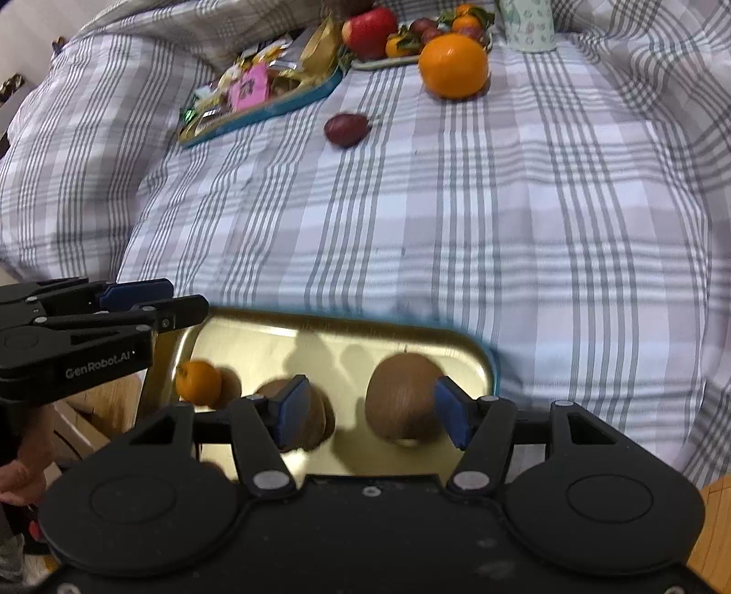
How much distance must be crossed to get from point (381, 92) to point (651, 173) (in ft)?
0.979

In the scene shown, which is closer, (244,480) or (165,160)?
(244,480)

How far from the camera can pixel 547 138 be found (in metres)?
0.241

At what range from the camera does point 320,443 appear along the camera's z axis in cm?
24.0

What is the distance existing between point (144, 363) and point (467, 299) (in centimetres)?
19.2

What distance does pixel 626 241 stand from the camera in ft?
0.612

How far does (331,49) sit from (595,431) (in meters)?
0.495

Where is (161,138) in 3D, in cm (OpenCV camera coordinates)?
(-36.9, -28.1, 45.8)

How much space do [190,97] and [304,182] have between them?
0.424 metres

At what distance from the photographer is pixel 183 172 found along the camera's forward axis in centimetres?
45.3

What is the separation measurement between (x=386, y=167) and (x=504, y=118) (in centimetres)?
12.3

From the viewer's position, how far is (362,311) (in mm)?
243

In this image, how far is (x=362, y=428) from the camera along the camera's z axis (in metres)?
0.235

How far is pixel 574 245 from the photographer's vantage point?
20.5 cm

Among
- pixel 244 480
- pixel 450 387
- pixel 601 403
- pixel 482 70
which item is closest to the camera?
pixel 244 480

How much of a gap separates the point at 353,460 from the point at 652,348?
22.2cm

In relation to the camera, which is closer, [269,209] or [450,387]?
[450,387]

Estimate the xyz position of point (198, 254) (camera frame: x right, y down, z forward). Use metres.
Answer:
(-0.200, -0.052, 0.348)

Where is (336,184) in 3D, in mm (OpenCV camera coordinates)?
(-35, -109, 305)

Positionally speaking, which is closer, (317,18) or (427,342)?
(427,342)

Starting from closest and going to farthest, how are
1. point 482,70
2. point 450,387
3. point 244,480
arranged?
point 244,480 < point 450,387 < point 482,70

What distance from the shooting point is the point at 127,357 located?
115 millimetres

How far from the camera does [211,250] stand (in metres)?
0.342
